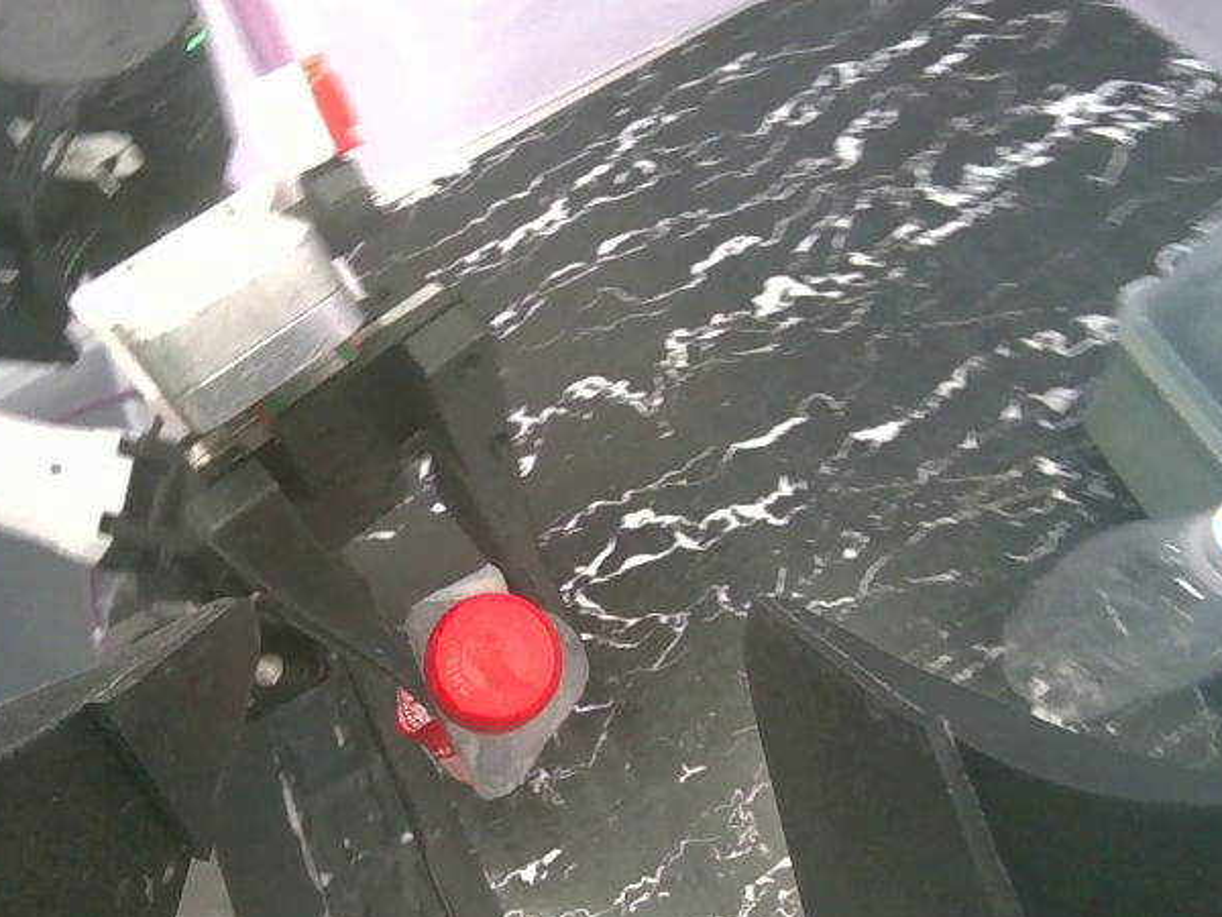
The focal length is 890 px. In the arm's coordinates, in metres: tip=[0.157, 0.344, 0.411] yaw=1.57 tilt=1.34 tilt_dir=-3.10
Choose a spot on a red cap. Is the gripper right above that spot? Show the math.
Red cap: at (493, 653)
Spot straight below the gripper: (550, 687)
Gap right in the picture: about -0.012 m
Gap up in the picture: about 0.008 m
Picture right, in the arm's axes = (cos(yaw), sin(yaw)) = (cos(1.57), sin(1.57)) = (0.001, 1.000)
Picture up, in the arm's axes = (-sin(yaw), cos(yaw)) = (-1.000, 0.001)
Move = gap right * picture right + gap up * picture up = -0.012 * (0.001, 1.000) + 0.008 * (-1.000, 0.001) = (-0.008, -0.012) m
New position = tip + move = (0.157, 0.344) + (-0.008, -0.012) = (0.149, 0.332) m
Distance to move = sqrt((-0.008)^2 + (-0.012)^2) = 0.014 m
Lined up (within 0.02 m)? 0.014 < 0.02, so yes
